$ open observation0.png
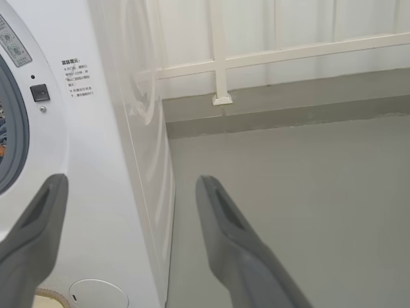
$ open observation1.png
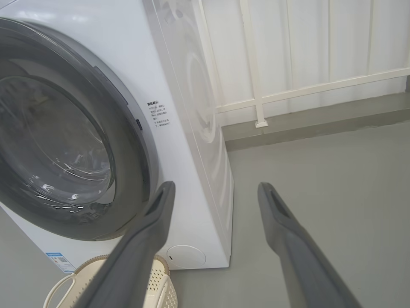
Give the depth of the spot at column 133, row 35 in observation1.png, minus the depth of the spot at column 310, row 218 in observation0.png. -523 millimeters
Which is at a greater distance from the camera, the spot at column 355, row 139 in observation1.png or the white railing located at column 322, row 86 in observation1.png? the white railing located at column 322, row 86 in observation1.png
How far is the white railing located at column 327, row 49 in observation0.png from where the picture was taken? 1346 millimeters
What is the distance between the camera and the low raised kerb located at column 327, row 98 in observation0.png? 1299 millimeters
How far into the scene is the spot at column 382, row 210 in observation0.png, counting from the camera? 870 millimeters
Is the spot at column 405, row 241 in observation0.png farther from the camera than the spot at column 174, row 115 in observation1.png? yes
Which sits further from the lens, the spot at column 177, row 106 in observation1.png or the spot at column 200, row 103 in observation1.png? the spot at column 200, row 103 in observation1.png
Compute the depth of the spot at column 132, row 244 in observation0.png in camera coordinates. 498 millimeters
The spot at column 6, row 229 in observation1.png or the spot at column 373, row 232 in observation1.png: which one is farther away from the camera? the spot at column 6, row 229 in observation1.png
